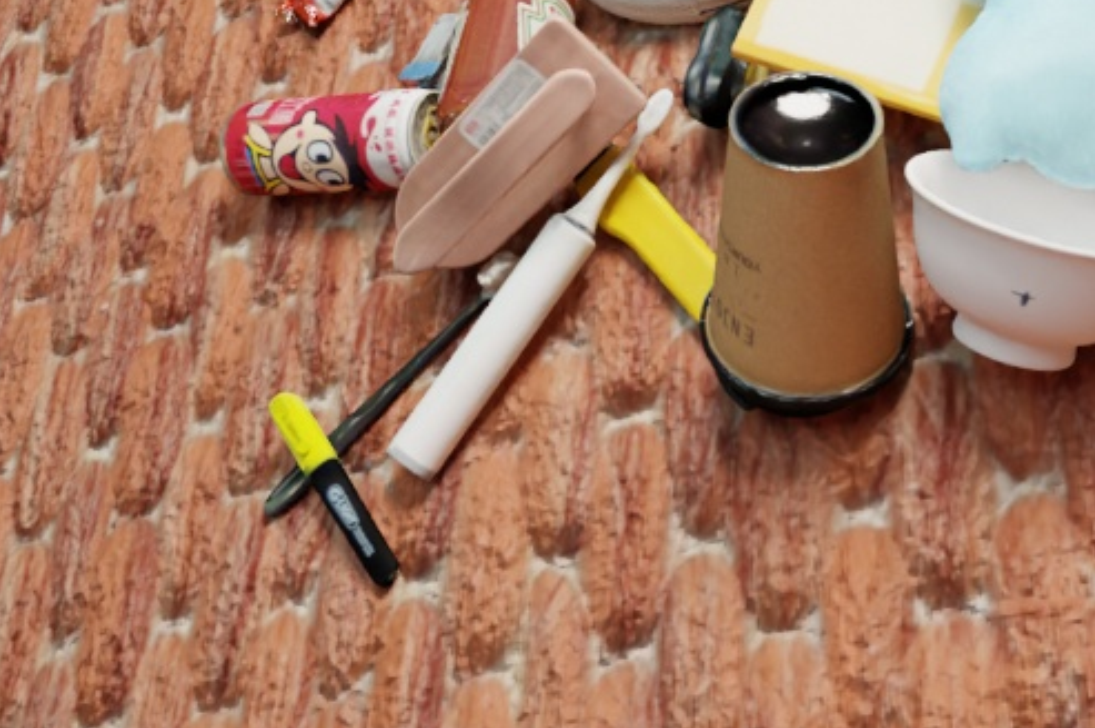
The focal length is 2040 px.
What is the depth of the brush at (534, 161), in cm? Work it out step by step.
Opposite edges: (603, 53), (394, 269)
Actual span across the view ≈ 14.6 cm
Span in pixels = √((603 − 394)² + (269 − 53)²) = 301 px
Depth = focal length × actual span ÷ span in pixels = 2040 × 14.6 ÷ 301 = 99.0 cm
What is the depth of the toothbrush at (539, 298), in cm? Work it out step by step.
Opposite edges: (670, 90), (404, 471)
Actual span across the view ≈ 22.4 cm
Span in pixels = √((670 − 404)² + (471 − 90)²) = 465 px
Depth = focal length × actual span ÷ span in pixels = 2040 × 22.4 ÷ 465 = 98.3 cm
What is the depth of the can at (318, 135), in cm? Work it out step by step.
Opposite edges: (224, 153), (432, 135)
Actual span across the view ≈ 11.3 cm
Span in pixels = √((432 − 224)² + (153 − 135)²) = 209 px
Depth = focal length × actual span ÷ span in pixels = 2040 × 11.3 ÷ 209 = 110.3 cm
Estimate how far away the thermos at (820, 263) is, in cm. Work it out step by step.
Opposite edges: (769, 77), (820, 414)
Actual span across the view ≈ 14.3 cm
Span in pixels = √((820 − 769)² + (414 − 77)²) = 341 px
Depth = focal length × actual span ÷ span in pixels = 2040 × 14.3 ÷ 341 = 85.5 cm
